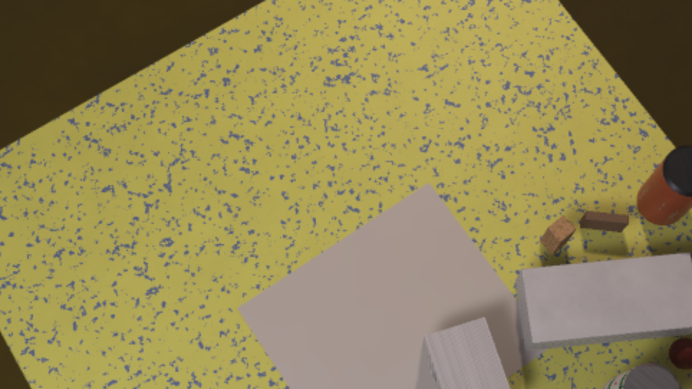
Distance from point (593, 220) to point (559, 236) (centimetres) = 6.2
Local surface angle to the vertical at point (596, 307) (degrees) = 90
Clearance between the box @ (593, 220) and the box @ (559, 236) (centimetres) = 2.7
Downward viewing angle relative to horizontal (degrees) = 70
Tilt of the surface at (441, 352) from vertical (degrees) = 90
